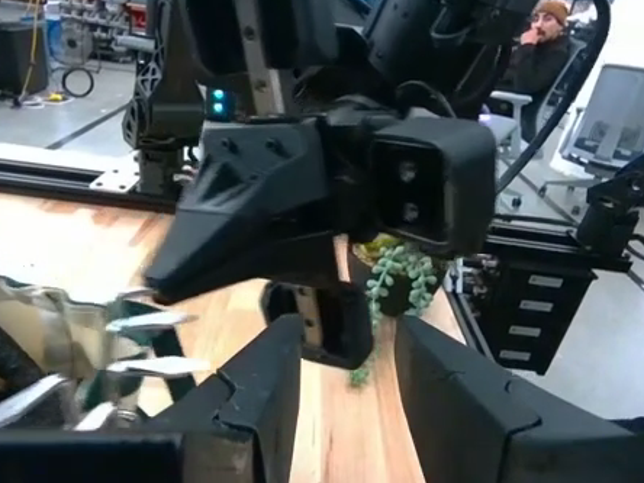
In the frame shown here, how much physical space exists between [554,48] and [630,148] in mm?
949

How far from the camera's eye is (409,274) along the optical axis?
0.424 metres

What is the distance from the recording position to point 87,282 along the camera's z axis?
44.8 cm

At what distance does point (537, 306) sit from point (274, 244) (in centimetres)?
56.5

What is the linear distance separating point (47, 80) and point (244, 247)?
181.76 inches

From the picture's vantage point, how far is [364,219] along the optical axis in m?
0.213

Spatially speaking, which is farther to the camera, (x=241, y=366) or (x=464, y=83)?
(x=464, y=83)

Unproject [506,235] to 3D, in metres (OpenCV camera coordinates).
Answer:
(0.259, -0.008, 0.668)

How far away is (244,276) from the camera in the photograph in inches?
7.31

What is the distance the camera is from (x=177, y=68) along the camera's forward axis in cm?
51.6

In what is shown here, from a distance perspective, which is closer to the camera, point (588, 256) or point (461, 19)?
point (461, 19)

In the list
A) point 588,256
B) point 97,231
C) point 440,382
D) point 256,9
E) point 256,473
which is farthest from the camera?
point 588,256

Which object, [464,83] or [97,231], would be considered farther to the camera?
[97,231]

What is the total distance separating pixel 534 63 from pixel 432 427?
10.217 ft

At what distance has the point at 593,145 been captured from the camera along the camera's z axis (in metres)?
3.305

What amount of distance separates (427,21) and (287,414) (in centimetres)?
21.4

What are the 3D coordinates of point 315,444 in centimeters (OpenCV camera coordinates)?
(-0.5, 14.1, 32.2)

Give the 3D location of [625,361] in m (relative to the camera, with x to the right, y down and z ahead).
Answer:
(1.180, 0.469, 1.836)

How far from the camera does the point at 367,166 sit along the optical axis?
0.676ft

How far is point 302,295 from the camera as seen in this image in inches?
9.67

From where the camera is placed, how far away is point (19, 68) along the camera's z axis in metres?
3.539

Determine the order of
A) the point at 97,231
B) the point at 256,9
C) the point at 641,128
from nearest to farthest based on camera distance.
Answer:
the point at 256,9, the point at 97,231, the point at 641,128

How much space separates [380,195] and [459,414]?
0.475 ft
